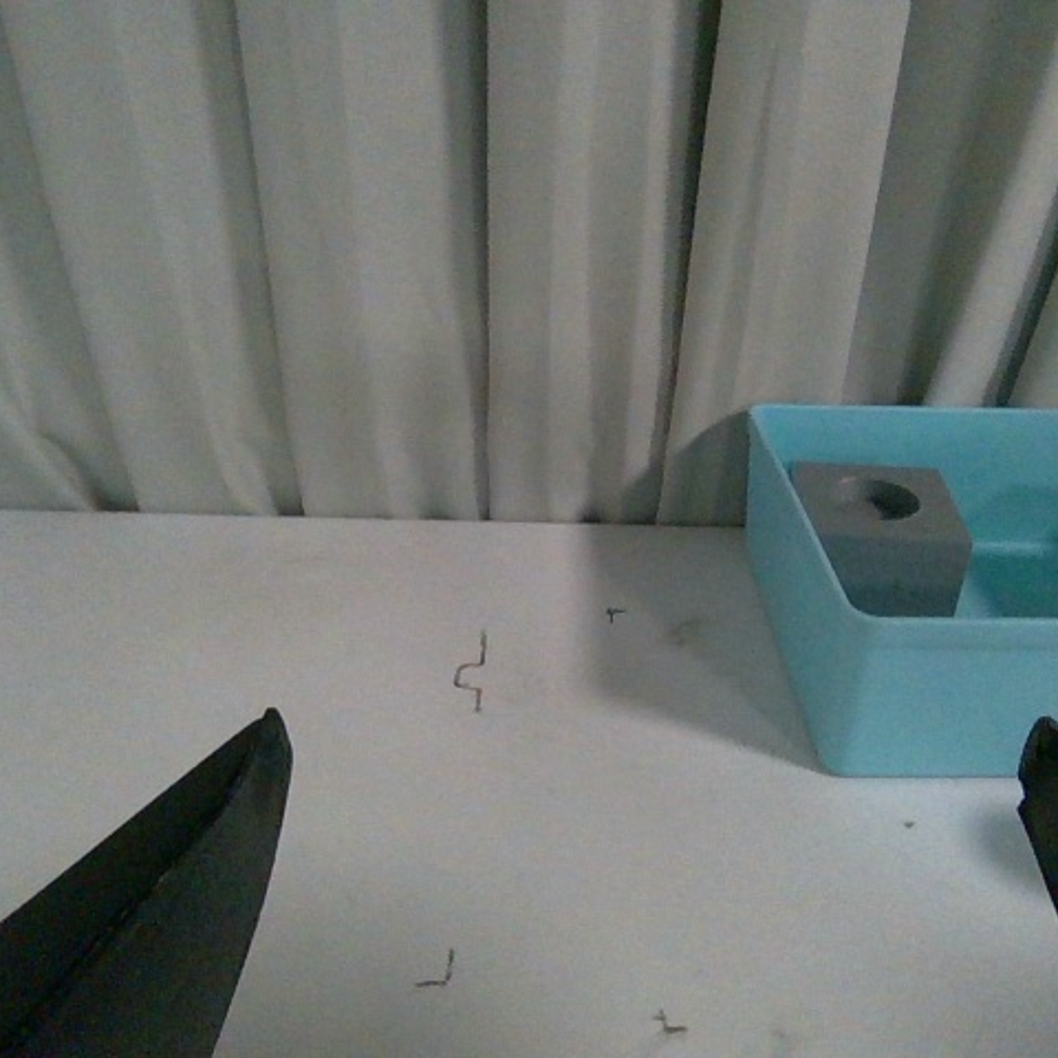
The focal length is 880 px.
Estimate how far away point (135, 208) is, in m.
0.50
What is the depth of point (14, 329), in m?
0.56
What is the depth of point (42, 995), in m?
0.06
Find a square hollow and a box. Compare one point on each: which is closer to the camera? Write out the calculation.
Square hollow: pixel (889, 523), depth ≈ 47.3 cm
Box: pixel (907, 695), depth ≈ 39.6 cm
Depths: 39.6 < 47.3
Closer to the camera: box
